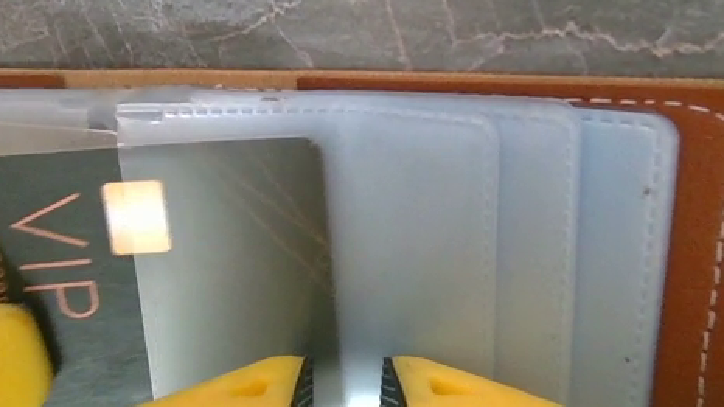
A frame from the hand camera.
In this image, the depth of the card holder at 710,252 is roughly 7.0cm.
Lining the jaws up with the card holder at 710,252 requires a translation of 4.2cm right and 3.1cm up.
Horizontally, the dark credit card at 210,229 is offset from the gripper to the left.
